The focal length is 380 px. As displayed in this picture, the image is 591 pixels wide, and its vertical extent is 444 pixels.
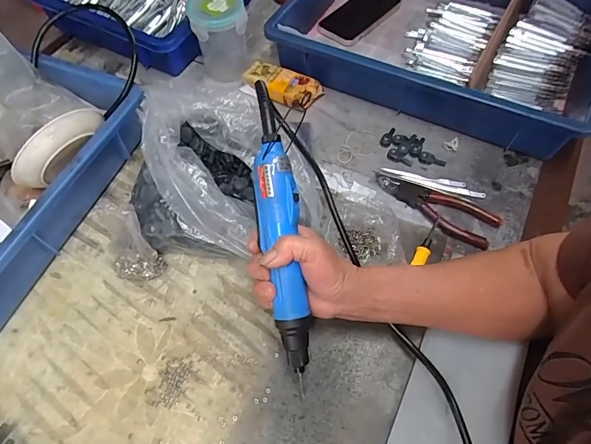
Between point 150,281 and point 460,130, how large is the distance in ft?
1.403

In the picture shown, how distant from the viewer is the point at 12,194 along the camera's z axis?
444 millimetres

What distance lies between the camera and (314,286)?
1.124ft

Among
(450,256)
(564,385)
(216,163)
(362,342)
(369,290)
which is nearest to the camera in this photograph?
(564,385)

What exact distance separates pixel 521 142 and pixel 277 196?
32.1 cm

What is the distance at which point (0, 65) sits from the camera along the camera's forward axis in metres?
0.425

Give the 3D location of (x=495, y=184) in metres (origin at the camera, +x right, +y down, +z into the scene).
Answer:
(0.244, -0.045, 0.466)

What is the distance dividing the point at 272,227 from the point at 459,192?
251 millimetres

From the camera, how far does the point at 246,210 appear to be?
1.374 ft

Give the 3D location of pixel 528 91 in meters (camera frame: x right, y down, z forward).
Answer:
(0.310, -0.174, 0.508)

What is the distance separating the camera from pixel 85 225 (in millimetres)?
464

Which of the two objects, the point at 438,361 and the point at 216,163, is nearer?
the point at 438,361

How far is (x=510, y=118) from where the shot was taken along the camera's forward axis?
0.438m

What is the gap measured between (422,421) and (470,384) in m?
0.056

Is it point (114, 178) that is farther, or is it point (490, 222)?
point (114, 178)

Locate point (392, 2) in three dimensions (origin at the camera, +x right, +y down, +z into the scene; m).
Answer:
(0.160, -0.359, 0.625)

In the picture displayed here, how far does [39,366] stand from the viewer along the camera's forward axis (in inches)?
15.23

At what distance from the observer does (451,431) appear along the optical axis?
13.30 inches

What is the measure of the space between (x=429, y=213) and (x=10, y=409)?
480 millimetres

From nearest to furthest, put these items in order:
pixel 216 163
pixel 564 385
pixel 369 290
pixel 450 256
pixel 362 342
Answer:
1. pixel 564 385
2. pixel 369 290
3. pixel 362 342
4. pixel 450 256
5. pixel 216 163

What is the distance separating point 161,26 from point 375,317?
1.650ft

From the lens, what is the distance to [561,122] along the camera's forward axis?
410 mm
